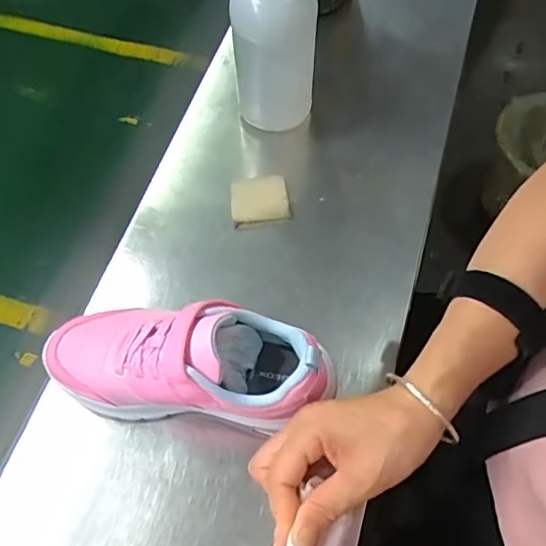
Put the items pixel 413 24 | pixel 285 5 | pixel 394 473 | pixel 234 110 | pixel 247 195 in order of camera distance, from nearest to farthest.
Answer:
pixel 394 473
pixel 285 5
pixel 247 195
pixel 234 110
pixel 413 24

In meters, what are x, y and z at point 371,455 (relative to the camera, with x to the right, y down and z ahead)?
(0.059, 0.108, 0.336)

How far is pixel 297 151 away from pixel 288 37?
10.9 cm

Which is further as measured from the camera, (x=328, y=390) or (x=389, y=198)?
(x=389, y=198)

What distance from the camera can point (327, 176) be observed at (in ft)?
1.861

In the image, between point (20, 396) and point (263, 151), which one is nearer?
point (20, 396)

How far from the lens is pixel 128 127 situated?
0.638 metres

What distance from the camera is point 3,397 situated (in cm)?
49.3

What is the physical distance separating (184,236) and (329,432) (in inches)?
10.29

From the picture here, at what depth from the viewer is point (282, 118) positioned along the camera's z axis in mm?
560

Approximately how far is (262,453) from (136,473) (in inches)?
4.60

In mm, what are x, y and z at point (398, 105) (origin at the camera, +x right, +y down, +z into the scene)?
(136, -182, 614)

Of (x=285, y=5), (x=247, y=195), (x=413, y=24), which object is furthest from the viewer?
(x=413, y=24)

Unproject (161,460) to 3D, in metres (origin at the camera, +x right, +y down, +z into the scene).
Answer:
(-0.086, 0.144, 0.437)

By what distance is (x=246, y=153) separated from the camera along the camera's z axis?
56.8 cm

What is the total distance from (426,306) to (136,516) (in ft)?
1.246

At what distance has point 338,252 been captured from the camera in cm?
53.6

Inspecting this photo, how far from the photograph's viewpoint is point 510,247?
368 millimetres

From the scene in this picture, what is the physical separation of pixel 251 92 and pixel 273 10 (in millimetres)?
78

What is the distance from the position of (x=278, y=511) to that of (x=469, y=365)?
149 millimetres

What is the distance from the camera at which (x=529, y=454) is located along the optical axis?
14.70 inches

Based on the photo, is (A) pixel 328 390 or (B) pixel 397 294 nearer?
(A) pixel 328 390

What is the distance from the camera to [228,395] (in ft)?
1.222
